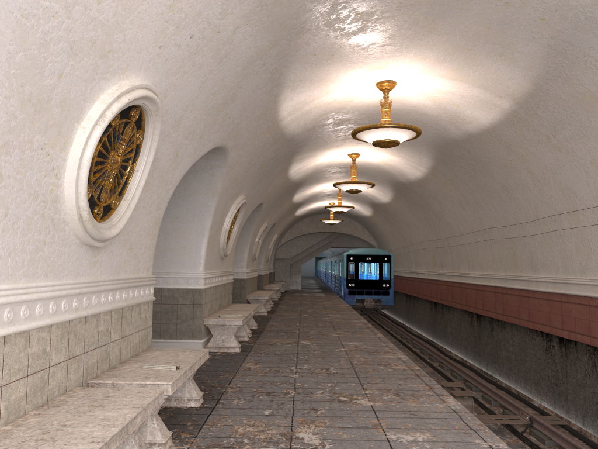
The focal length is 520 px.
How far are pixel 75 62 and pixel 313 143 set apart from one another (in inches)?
306

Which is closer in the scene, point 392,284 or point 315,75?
point 315,75

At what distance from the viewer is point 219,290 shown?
951 centimetres

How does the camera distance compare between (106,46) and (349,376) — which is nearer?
(106,46)

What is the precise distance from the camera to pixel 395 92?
25.9 ft

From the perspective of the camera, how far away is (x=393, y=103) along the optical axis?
846 centimetres

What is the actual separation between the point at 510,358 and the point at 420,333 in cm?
774

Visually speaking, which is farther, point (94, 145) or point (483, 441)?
point (483, 441)

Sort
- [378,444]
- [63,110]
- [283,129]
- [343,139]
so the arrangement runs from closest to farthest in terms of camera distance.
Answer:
1. [63,110]
2. [378,444]
3. [283,129]
4. [343,139]

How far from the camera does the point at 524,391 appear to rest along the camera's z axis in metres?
9.63

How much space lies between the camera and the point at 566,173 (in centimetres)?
717

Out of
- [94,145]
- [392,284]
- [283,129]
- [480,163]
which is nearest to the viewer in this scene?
[94,145]

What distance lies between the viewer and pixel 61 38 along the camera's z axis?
262cm

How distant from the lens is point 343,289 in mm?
22245

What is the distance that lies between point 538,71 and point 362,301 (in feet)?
57.6

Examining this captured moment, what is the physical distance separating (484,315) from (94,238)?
10.1m

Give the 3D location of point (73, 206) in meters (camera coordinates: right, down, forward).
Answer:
(-1.41, -0.11, 3.25)

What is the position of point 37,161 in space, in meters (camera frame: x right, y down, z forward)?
(-1.43, -0.35, 2.83)

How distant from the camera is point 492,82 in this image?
22.0ft

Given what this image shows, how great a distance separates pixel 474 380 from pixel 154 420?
8.09m

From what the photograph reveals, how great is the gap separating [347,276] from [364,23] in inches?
676

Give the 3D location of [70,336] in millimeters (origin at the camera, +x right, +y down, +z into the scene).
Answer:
(-1519, 743, 3441)

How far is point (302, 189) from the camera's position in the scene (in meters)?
16.0
